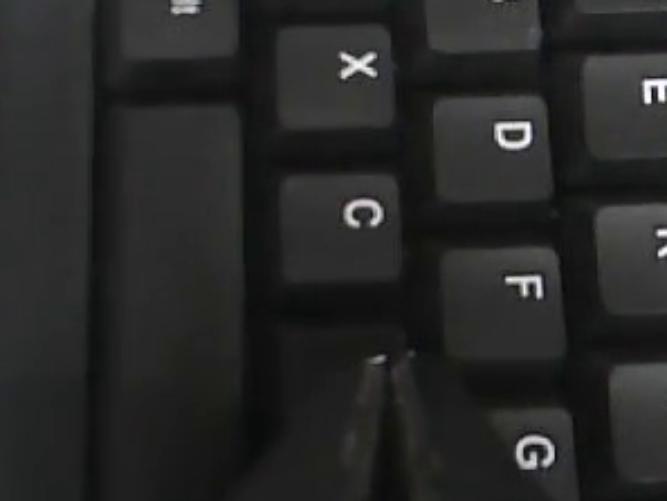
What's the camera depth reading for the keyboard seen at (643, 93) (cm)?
13.4 centimetres.
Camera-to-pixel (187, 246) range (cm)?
13.1 centimetres.
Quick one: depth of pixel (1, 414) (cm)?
13.1 centimetres.
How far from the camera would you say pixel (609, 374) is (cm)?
12.8 centimetres.
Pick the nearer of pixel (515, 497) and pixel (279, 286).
Pixel (515, 497).
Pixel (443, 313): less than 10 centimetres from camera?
No.
